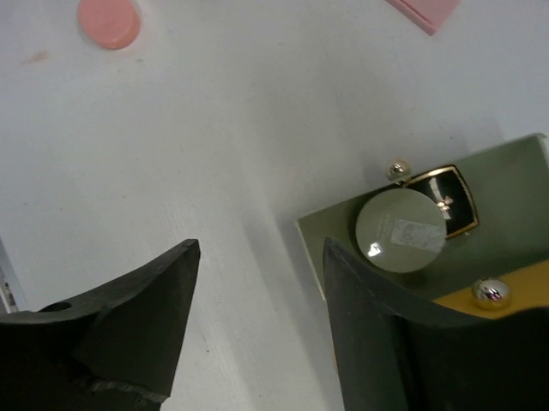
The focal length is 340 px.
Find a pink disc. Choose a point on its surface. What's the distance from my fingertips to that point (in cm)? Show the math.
Where the fingertips would meet: at (260, 248), depth ~ 14.9 cm
Pink disc: at (111, 23), depth ~ 33.5 cm
Forward = object depth - fingertip depth = 33.5 - 14.9 = 18.6 cm
Right of the fingertips ~ -15.8 cm
Down from the fingertips ~ -20.5 cm
Straight-line distance = sqrt(forward**2 + right**2 + down**2) = sqrt(18.6**2 + (-15.8)**2 + (-20.5)**2) = 31.9 cm
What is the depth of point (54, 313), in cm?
6.9
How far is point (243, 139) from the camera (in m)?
0.36
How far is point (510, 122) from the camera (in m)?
0.36
